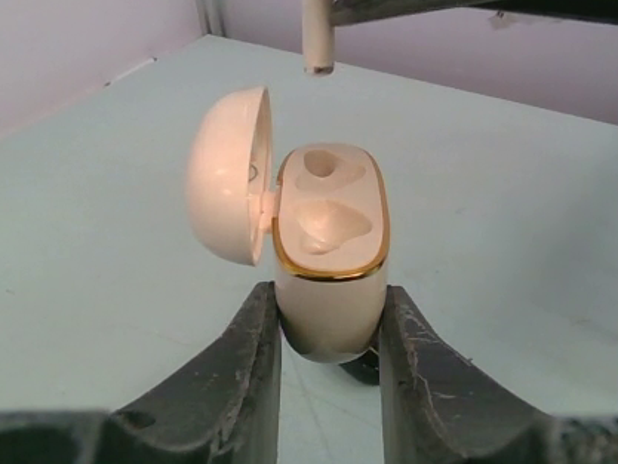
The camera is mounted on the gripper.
Relative to the camera, the surface at [457, 183] sits at a depth of 22.6 inches.
When the surface at [89, 229] and the surface at [544, 346] are compared by distance to the camera, the closer is the surface at [544, 346].
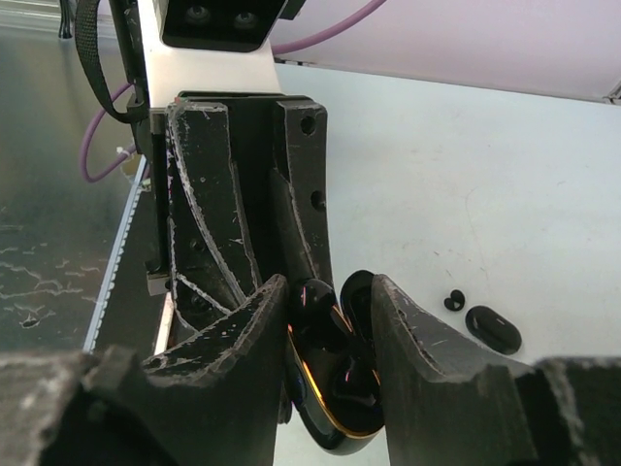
Relative to the camera, the surface at [545, 262] sits at a depth of 21.3 inches.
When the surface at [12, 177] and the surface at [199, 114] are compared by distance to the camera, the closer is the surface at [199, 114].
